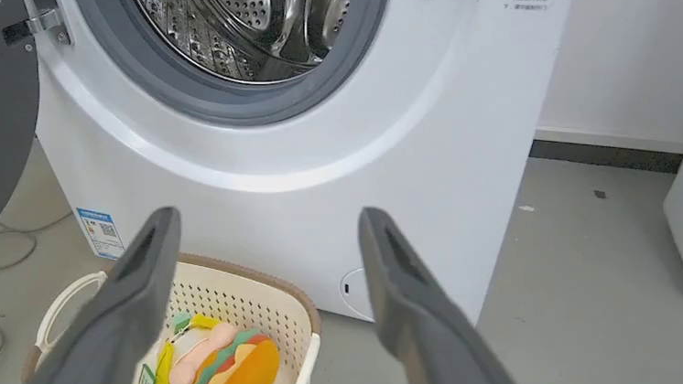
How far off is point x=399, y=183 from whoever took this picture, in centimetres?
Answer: 48.3 centimetres.
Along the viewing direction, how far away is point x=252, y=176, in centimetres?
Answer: 54.3 centimetres.
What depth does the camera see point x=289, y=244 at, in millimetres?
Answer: 580 millimetres.
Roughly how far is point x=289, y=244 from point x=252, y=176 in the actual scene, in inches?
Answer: 4.1 inches.
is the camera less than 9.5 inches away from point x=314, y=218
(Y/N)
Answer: N.
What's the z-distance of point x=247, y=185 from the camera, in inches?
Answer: 21.3 inches.
